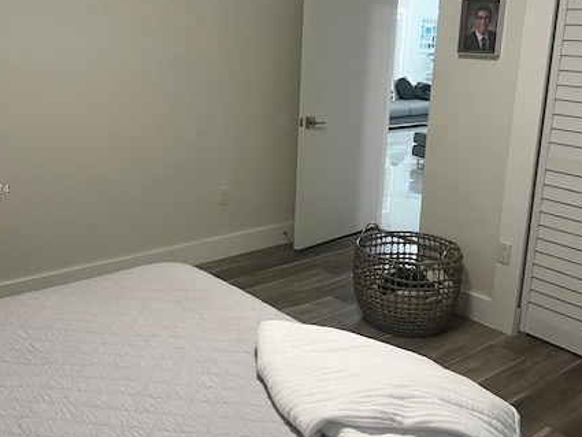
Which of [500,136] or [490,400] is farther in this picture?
[500,136]

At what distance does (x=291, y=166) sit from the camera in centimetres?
439

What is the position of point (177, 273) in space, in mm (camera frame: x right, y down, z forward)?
(-415, 199, 2330)

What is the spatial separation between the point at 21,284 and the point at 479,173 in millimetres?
2426

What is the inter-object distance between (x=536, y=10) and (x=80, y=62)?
87.3 inches

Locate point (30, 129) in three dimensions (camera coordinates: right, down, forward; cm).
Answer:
(-129, -44, 313)

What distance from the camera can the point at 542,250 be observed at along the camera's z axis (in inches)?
123

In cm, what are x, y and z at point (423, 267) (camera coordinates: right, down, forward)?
(65, 24, 318)

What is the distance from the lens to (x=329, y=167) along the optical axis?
14.1 feet

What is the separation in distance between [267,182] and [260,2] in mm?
1163

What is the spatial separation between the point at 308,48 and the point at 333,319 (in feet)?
5.50

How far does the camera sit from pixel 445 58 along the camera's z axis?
10.9 ft

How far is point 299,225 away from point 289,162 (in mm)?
454

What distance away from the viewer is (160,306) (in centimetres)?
206

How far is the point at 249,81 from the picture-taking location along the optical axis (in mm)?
3979

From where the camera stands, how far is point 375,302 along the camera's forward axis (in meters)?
3.22

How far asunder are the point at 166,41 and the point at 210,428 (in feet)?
8.48

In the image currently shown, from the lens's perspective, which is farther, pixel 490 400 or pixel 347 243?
pixel 347 243

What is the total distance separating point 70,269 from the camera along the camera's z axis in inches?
137

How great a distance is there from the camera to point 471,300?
136 inches

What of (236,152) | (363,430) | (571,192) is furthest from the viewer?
(236,152)

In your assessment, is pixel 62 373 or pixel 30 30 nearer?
pixel 62 373

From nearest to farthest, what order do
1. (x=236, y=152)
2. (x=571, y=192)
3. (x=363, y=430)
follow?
(x=363, y=430)
(x=571, y=192)
(x=236, y=152)
